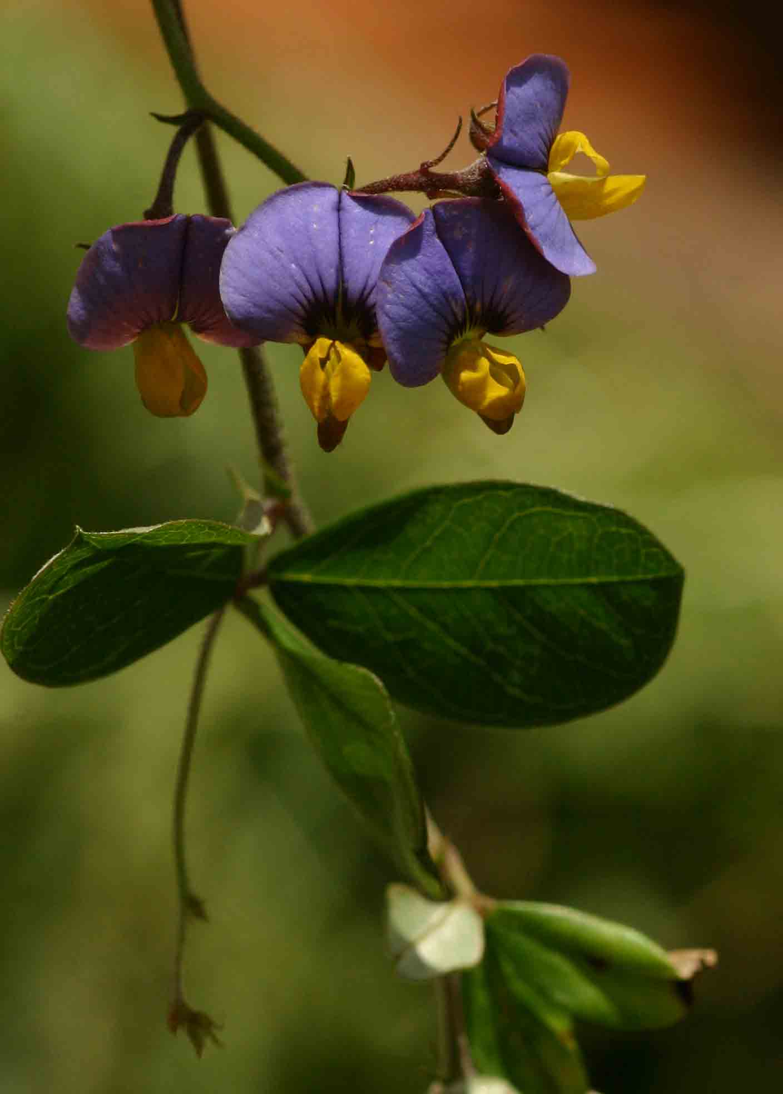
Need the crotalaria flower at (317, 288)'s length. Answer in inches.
0.8 inches
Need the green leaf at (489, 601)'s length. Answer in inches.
1.3 inches
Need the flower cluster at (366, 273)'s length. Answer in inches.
1.7 inches
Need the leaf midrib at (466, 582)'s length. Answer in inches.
1.3 inches
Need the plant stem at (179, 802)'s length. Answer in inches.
1.4 inches
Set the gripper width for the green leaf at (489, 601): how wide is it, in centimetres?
1.9 centimetres
